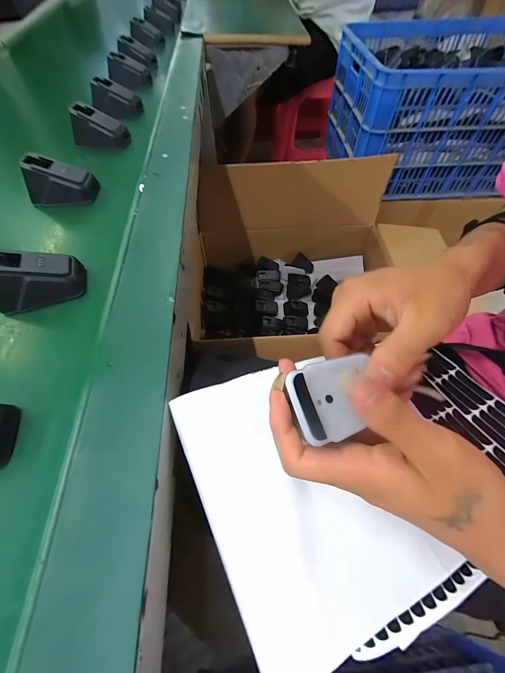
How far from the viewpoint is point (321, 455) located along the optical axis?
15.9cm

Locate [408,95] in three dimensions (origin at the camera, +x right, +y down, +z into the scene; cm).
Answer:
(34.6, -53.4, 63.6)

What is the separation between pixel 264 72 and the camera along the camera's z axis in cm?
71.7

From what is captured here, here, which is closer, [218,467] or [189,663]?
[218,467]

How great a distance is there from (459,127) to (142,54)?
28.85 inches

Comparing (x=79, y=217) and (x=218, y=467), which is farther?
(x=79, y=217)

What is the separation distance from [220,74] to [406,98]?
445mm

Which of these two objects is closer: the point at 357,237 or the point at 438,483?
the point at 438,483

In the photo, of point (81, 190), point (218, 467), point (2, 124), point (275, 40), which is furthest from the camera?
point (2, 124)

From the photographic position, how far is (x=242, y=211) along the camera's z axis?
0.749 m

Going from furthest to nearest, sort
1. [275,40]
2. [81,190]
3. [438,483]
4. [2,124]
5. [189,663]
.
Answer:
[2,124], [275,40], [189,663], [81,190], [438,483]

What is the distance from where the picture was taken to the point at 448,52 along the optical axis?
803mm

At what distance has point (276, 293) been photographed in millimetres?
814

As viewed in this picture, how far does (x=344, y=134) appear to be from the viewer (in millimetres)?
843

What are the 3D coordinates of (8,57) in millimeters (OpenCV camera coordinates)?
(-574, -657, 676)

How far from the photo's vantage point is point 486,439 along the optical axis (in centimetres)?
24.4

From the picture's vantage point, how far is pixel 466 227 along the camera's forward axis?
279 mm

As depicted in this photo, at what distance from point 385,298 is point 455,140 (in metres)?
0.826

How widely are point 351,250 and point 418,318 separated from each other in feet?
2.435

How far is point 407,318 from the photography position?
0.613 feet

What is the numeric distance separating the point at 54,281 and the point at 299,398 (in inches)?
8.63

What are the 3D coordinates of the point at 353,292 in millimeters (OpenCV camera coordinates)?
(70, -31, 198)

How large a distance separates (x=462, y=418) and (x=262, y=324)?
20.61 inches
